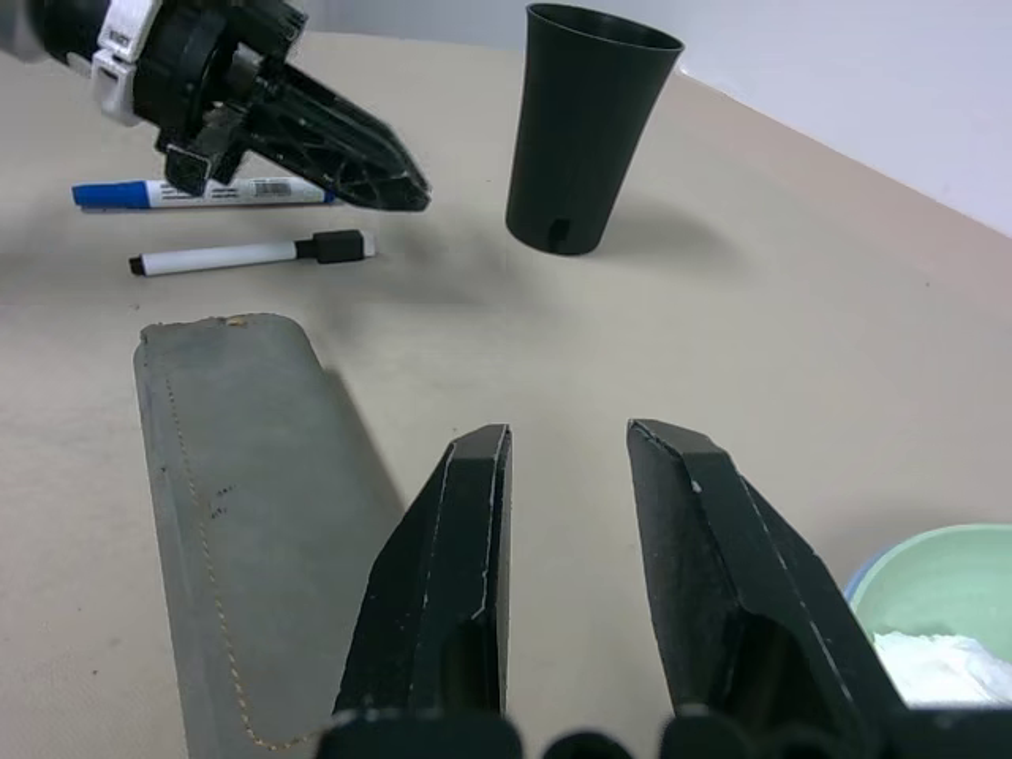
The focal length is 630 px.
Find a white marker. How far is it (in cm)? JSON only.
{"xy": [345, 245], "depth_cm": 29.9}
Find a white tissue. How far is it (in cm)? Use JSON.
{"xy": [936, 671], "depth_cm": 16.1}
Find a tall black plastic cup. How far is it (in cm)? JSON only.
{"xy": [598, 67], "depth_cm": 28.3}
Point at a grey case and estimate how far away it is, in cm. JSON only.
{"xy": [279, 509], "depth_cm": 15.9}
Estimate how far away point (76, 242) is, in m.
0.277
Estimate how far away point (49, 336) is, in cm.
22.9
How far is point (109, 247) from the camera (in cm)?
27.9
